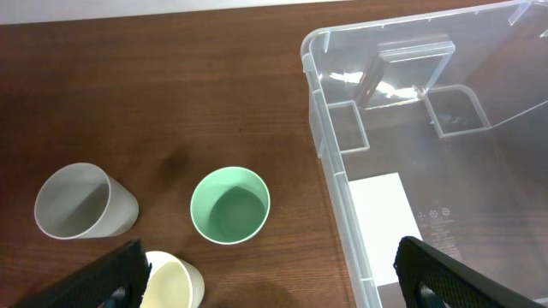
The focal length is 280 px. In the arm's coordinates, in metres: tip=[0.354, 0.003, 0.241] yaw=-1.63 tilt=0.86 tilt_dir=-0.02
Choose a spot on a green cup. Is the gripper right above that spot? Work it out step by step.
Green cup: pixel (231, 197)
Where the gripper would land: (281, 267)
Offset right in the picture ≈ -0.063 m
Offset up in the picture ≈ 0.081 m
Picture right, in the arm's axes = (cos(yaw), sin(yaw)) = (cos(-1.63), sin(-1.63)) = (-0.059, -0.998)
Picture up, in the arm's axes = (-sin(yaw), cos(yaw)) = (0.998, -0.059)
Move = offset right * picture right + offset up * picture up = -0.063 * (-0.059, -0.998) + 0.081 * (0.998, -0.059) = (0.085, 0.058) m
Goal = tip + move = (0.354, 0.003) + (0.085, 0.058) = (0.439, 0.061) m
Distance to move = sqrt(0.085^2 + 0.058^2) = 0.103 m
Lined up (within 0.02 m)? 0.103 >= 0.02, so no
